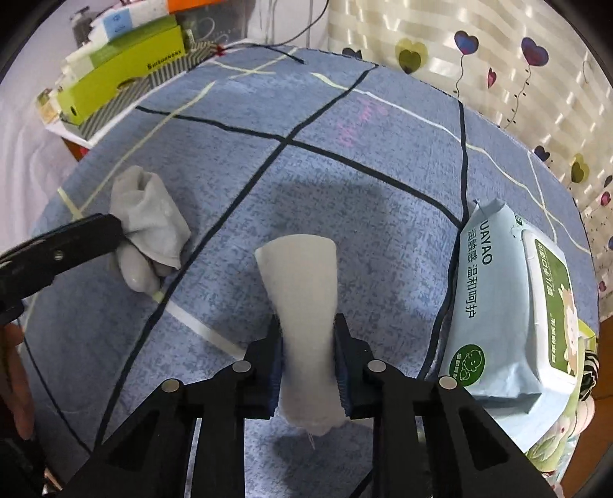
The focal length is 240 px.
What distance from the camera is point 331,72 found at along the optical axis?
0.265 m

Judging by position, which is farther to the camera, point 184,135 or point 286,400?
point 184,135

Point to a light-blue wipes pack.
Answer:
[510, 298]

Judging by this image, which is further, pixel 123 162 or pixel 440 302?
pixel 123 162

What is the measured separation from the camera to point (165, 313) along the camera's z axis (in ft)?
0.414

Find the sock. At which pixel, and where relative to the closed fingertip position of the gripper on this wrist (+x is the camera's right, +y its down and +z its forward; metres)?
(147,226), offset (-0.087, -0.055, -0.023)

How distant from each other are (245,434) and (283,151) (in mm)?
205

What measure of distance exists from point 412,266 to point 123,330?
19.9cm

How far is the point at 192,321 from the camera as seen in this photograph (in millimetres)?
126

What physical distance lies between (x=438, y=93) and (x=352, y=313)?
39.9cm

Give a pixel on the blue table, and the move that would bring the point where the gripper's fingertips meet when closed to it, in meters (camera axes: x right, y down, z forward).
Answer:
(345, 172), offset (0.030, -0.106, 0.046)

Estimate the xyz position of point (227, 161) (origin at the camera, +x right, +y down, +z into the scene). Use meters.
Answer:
(-0.065, -0.082, 0.176)

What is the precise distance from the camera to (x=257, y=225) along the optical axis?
6.04 inches

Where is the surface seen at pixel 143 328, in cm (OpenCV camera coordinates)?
(-10.4, 4.4, 12.1)

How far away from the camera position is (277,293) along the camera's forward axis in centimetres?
11.9

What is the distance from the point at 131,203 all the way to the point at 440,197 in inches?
8.88

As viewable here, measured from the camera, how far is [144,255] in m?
0.106

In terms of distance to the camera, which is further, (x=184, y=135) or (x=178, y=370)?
(x=184, y=135)

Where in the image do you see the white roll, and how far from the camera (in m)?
[304, 306], 0.108 m

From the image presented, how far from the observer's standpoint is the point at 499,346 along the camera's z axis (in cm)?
8.3

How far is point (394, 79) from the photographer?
0.274 m
